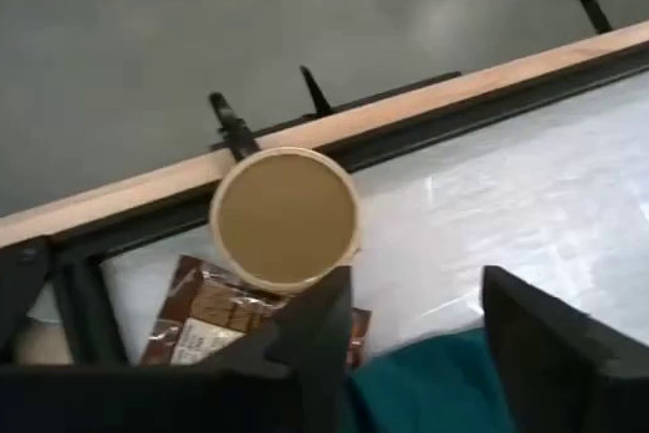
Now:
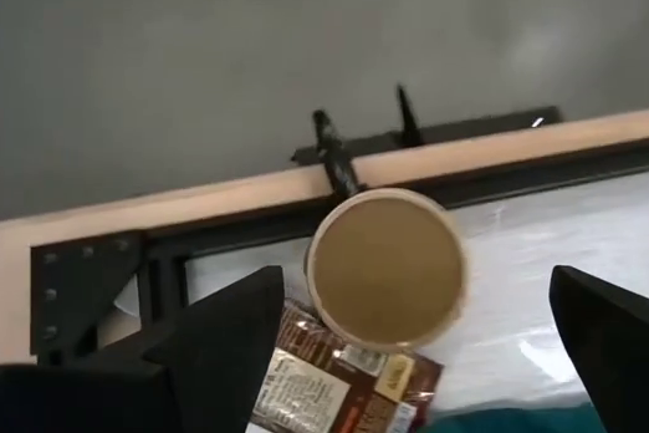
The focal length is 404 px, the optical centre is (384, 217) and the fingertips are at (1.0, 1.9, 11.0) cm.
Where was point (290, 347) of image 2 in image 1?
[223, 322]
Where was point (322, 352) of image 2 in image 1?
[254, 321]
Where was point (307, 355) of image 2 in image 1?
[241, 326]
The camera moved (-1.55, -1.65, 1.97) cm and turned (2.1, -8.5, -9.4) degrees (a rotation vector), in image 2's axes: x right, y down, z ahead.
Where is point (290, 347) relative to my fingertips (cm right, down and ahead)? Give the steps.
Same point in image 1: (223, 322)
Lens distortion: small
With the camera's turn undone = (223, 322) rotated by (-2.1, 8.5, 9.4) degrees = (272, 310)
Parallax in y = 310 - 347 = -37 px
Pixels from centre = 310 - 217 = 93 px
Depth = (focal length * move down - pixels from centre * move ahead) / parallax = (404 * (-1.65) - 93 * 1.97) / (-37) = (-666.6 - 183.21) / (-37) = -849.81 / (-37) = 23.0 cm
Right of the camera = (x - centre x) * depth / focal length = (290 - 384) * 23.0 / 404 = -5.4 cm
Down from the camera = (y - centre y) * depth / focal length = (347 - 217) * 23.0 / 404 = 7.4 cm
From the fingertips = (right, down, depth) - fingertips = (-5.4, 7.4, 23.0) - (1.0, 1.9, 11.0) = (-6.4, 5.5, 12.0) cm
Between the fingers? no
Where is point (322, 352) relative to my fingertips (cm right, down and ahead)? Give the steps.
Same point in image 1: (254, 321)
Lens distortion: small
With the camera's turn undone = (254, 321) rotated by (-2.1, 8.5, 9.4) degrees = (301, 315)
Parallax in y = 315 - 352 = -37 px
Pixels from centre = 315 - 217 = 98 px
Depth = (focal length * move down - pixels from centre * move ahead) / parallax = (404 * (-1.65) - 98 * 1.97) / (-37) = (-666.6 - 193.06) / (-37) = -859.66 / (-37) = 23.2 cm
Right of the camera = (x - centre x) * depth / focal length = (322 - 384) * 23.2 / 404 = -3.6 cm
Down from the camera = (y - centre y) * depth / focal length = (352 - 217) * 23.2 / 404 = 7.8 cm
From the fingertips = (right, down, depth) - fingertips = (-3.6, 7.8, 23.2) - (1.0, 1.9, 11.0) = (-4.6, 5.9, 12.2) cm
Between the fingers? no
